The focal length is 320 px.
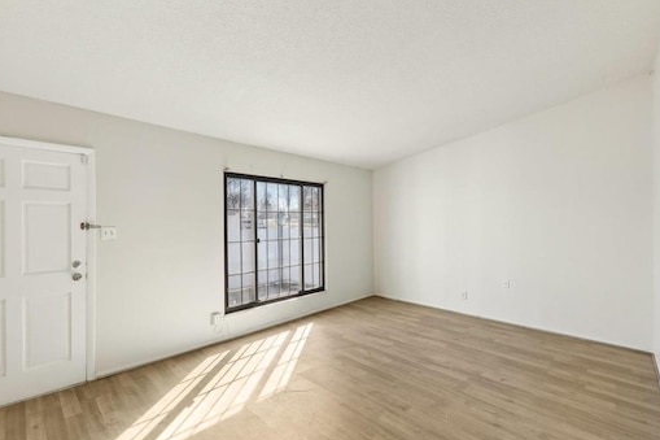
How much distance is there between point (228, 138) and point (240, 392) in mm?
2801

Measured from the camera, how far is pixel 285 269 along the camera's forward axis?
489 cm

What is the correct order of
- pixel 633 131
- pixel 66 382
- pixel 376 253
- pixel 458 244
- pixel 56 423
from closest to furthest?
pixel 56 423
pixel 66 382
pixel 633 131
pixel 458 244
pixel 376 253

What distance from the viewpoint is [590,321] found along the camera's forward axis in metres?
4.03

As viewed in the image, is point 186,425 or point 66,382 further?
point 66,382

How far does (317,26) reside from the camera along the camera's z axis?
223 centimetres

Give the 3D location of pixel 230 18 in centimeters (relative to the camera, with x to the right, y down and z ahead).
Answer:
(-64, -128, 205)

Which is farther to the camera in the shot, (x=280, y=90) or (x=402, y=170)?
(x=402, y=170)

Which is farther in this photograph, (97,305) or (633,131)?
(633,131)

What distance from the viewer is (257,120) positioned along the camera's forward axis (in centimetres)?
355

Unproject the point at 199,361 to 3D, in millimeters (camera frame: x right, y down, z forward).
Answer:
(-1390, 1491, 3355)

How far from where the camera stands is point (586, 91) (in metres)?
3.98

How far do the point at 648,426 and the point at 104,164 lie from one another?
4.84 metres

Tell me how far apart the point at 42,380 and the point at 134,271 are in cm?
110

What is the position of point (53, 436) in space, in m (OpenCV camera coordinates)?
(-1.89, 1.48, 2.13)

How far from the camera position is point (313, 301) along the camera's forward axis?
204 inches

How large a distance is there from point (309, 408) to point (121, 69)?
9.80ft

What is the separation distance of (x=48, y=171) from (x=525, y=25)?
4068mm

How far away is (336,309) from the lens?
5.45m

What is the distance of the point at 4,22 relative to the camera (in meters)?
1.85

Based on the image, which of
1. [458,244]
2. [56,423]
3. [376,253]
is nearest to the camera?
[56,423]

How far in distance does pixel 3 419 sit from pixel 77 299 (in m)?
0.94

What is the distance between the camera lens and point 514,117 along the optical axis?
4511mm
